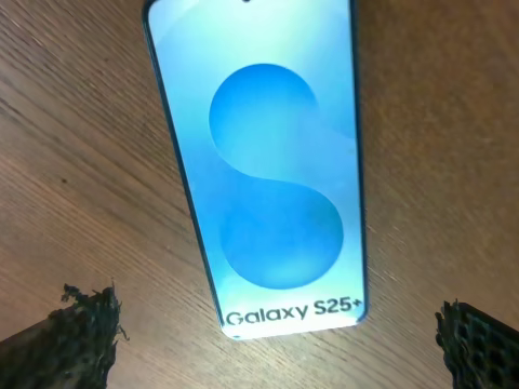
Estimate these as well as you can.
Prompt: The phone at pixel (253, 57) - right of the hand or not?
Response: No.

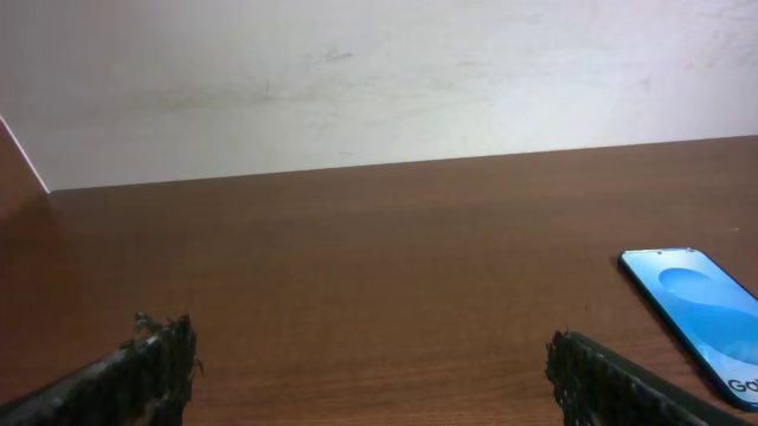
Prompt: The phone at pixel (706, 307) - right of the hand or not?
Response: Yes.

